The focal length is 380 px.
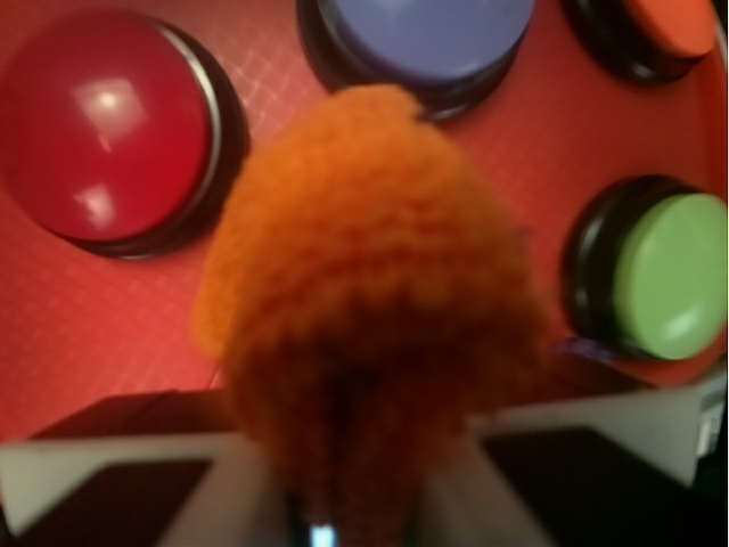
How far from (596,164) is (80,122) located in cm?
20.1

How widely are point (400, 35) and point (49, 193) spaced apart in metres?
0.118

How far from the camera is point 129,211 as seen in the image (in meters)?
0.112

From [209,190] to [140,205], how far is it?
0.070 ft

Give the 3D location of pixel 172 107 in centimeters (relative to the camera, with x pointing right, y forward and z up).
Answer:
(-5.1, 10.8, 5.1)

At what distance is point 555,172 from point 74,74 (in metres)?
0.183

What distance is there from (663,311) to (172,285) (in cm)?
20.1

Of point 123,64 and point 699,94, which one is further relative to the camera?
point 699,94

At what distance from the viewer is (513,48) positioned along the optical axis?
0.121 metres

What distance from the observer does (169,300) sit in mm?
151

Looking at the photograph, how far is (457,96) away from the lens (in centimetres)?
13.1

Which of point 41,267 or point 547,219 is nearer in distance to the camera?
point 41,267

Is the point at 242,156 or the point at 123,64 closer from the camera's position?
the point at 123,64

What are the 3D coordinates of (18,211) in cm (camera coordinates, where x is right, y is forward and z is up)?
(-13.0, 13.8, 2.7)

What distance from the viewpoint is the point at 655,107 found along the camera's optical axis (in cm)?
16.4

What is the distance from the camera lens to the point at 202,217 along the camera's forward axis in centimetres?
12.9

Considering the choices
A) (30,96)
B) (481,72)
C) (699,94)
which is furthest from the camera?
(699,94)

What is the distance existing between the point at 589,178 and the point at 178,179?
0.562 feet

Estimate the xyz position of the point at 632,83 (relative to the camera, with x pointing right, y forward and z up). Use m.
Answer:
(0.133, 0.160, 0.091)

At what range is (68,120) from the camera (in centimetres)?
10.2

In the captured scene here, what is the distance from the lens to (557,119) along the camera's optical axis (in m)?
0.159

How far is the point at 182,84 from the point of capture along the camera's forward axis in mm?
109

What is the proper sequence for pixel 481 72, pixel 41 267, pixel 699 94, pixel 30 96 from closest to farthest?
pixel 30 96, pixel 481 72, pixel 41 267, pixel 699 94
